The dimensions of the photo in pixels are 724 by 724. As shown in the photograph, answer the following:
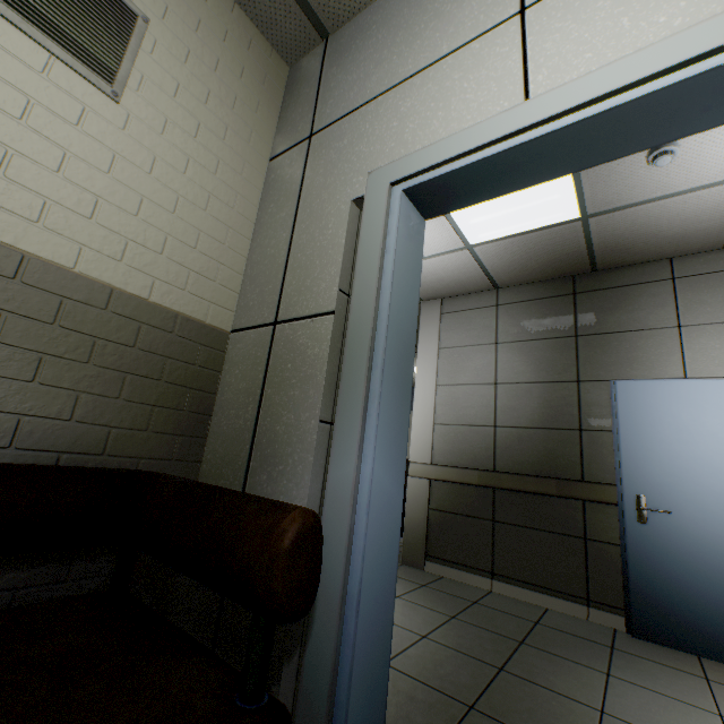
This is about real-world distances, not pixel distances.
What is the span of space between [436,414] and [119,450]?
11.9ft

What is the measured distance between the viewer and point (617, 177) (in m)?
2.65

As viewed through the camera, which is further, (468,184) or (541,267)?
(541,267)

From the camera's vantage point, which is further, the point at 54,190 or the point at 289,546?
the point at 54,190

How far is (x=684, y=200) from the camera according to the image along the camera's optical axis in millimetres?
2787

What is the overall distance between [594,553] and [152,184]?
4174 mm

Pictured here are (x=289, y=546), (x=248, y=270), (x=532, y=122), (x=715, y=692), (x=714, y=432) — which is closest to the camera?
(x=289, y=546)

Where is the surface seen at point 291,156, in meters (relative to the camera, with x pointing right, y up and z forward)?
(-0.36, 1.06, 1.86)

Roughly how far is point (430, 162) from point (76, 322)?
4.41 ft

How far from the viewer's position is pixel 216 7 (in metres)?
1.78

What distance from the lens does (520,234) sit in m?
3.42

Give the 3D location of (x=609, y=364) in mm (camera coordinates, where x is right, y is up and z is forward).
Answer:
(2421, -28, 3545)

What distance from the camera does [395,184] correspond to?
1358mm

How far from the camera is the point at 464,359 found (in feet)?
14.6

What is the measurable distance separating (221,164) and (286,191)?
13.0 inches

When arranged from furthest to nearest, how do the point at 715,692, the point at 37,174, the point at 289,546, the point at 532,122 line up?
1. the point at 715,692
2. the point at 37,174
3. the point at 532,122
4. the point at 289,546

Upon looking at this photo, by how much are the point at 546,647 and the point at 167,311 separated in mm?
3165

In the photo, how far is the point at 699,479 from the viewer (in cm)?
283

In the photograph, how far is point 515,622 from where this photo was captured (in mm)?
2855

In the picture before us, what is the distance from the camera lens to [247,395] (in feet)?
4.99

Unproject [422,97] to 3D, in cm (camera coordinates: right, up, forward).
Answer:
(23, 102, 140)

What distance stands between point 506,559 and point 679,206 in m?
3.44

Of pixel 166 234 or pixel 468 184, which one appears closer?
pixel 468 184
